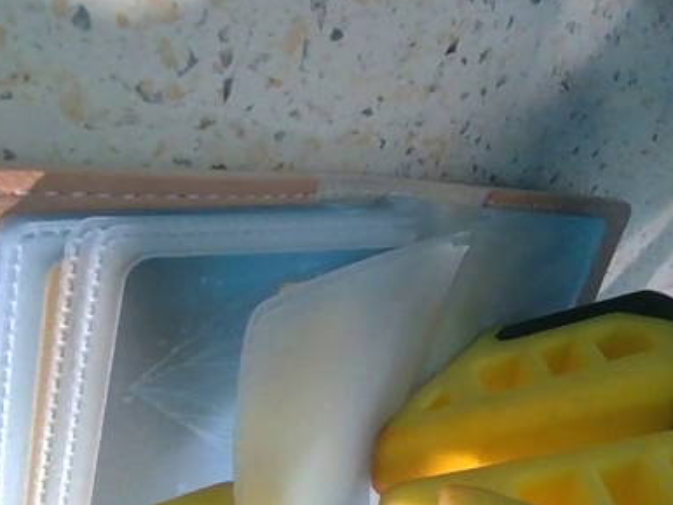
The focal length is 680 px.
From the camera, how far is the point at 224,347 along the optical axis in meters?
0.093

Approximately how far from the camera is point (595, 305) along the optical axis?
14.4 centimetres

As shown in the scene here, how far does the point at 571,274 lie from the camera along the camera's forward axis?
0.159 m

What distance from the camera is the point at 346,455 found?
0.376 ft

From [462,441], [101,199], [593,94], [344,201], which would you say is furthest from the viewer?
[593,94]

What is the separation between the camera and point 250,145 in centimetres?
9.6

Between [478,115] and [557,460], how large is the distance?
6.3 cm

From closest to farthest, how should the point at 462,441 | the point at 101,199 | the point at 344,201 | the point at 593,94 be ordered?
1. the point at 101,199
2. the point at 344,201
3. the point at 462,441
4. the point at 593,94

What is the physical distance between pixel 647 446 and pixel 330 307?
5.6cm

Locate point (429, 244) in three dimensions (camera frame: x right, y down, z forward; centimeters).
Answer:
(1.6, -0.1, 11.5)

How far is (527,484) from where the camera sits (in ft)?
0.345

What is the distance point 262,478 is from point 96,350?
0.094 ft

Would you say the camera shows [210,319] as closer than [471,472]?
Yes

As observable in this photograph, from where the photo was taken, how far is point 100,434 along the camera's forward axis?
3.47 inches

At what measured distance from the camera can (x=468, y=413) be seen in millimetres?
124

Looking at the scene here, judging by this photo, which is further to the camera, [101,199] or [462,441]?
[462,441]

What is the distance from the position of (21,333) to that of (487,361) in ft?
0.294

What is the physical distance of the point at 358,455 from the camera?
0.395ft

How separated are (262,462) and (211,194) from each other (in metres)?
0.037

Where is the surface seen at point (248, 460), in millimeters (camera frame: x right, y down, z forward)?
(-12, 27, 89)

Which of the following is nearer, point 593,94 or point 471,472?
point 471,472

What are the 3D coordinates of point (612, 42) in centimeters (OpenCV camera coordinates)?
(6.0, -4.6, 14.8)

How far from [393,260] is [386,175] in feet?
0.058
